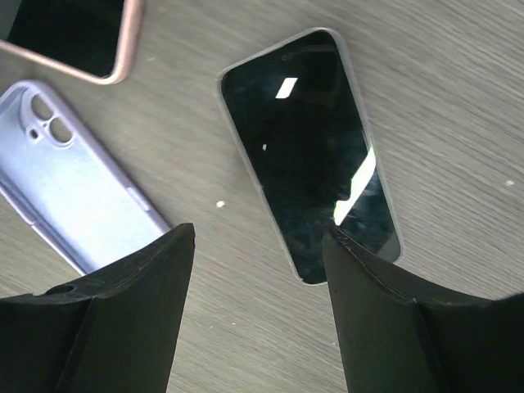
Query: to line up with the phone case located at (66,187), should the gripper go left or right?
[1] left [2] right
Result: 1
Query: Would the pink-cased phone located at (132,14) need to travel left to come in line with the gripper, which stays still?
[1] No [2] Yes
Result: 1
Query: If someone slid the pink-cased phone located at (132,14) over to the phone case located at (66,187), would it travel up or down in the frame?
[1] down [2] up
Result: 1
